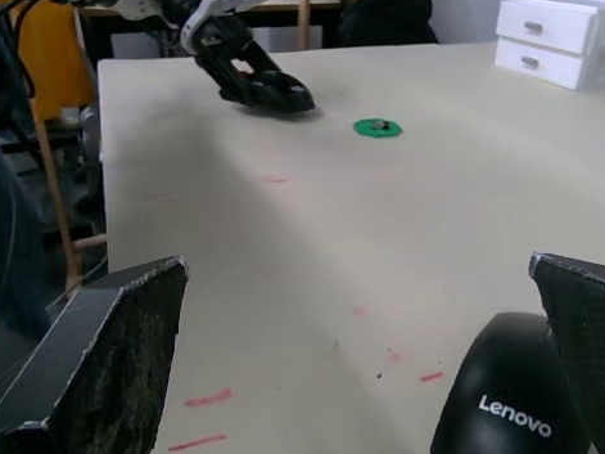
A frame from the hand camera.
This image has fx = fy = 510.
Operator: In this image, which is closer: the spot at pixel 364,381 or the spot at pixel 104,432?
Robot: spot at pixel 104,432
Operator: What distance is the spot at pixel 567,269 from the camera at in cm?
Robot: 8.9
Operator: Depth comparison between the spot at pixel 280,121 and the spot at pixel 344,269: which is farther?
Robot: spot at pixel 280,121
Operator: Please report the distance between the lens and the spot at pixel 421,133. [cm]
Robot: 51.1
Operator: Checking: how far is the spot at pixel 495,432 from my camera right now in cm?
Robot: 18.2
